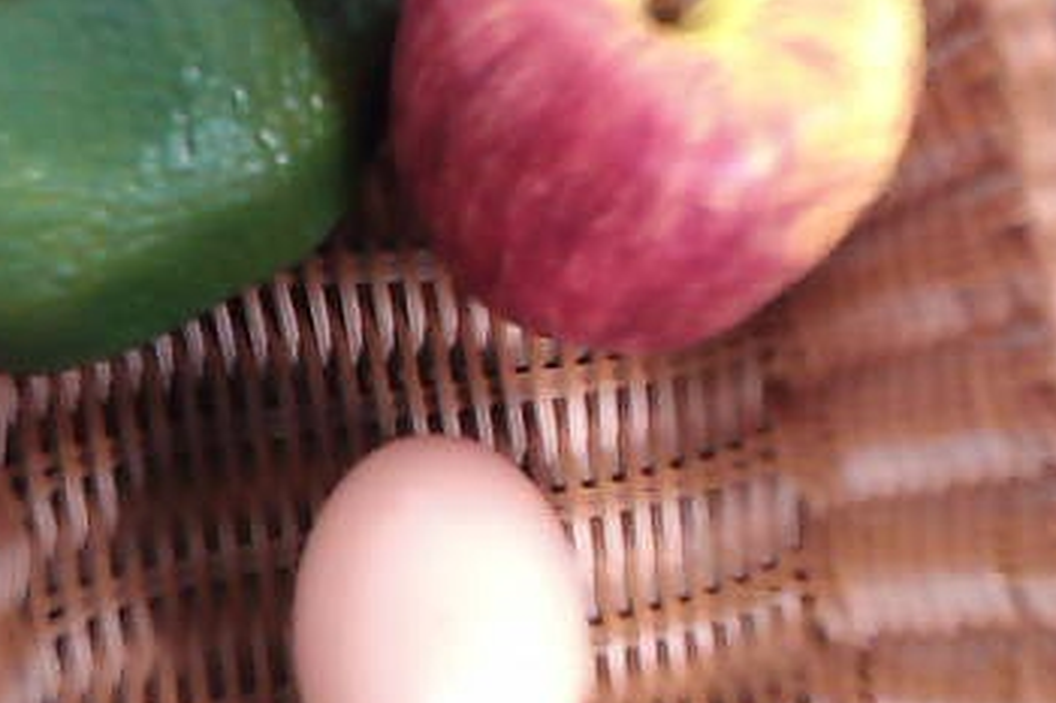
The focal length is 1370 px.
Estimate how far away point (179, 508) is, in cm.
22.5
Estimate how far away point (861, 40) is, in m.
0.169
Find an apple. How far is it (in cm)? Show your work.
Location: (656, 95)
Endpoints: (406, 9), (906, 135)
Apparent size = √((906 − 406)² + (135 − 9)²) = 516 px
Actual size ≈ 6.7 cm
Distance from the camera = focal length × actual size / apparent size = 1370 × 6.7 / 516 = 17.8 cm
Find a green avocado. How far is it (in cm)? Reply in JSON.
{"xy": [125, 125], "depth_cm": 17.5}
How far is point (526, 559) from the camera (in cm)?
19.4
